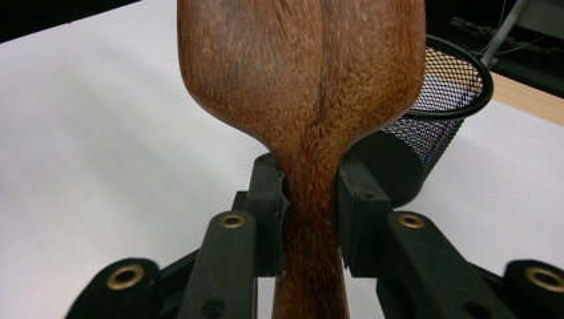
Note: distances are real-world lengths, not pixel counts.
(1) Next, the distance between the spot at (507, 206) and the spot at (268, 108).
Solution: 23.6 centimetres
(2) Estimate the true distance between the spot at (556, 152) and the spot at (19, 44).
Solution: 60.2 centimetres
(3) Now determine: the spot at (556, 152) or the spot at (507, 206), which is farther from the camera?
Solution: The spot at (556, 152)
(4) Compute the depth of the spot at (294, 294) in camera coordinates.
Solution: 7.4 centimetres
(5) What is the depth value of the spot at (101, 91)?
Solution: 30.8 centimetres
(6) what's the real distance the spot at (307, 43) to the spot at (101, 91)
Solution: 31.2 centimetres
